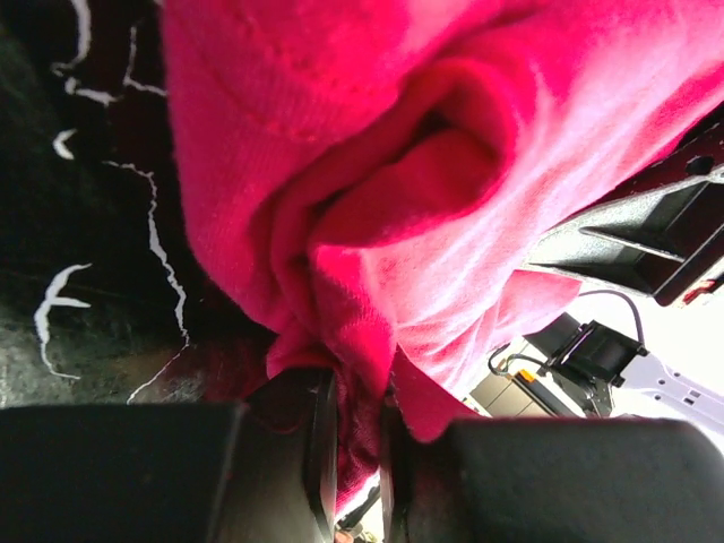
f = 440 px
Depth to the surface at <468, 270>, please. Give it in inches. 4.8
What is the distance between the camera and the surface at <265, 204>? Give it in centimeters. 7.0
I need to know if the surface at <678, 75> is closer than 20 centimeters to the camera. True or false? true
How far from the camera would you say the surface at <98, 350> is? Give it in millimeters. 78
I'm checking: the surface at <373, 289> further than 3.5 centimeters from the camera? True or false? true
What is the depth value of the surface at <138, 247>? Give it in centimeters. 6.9
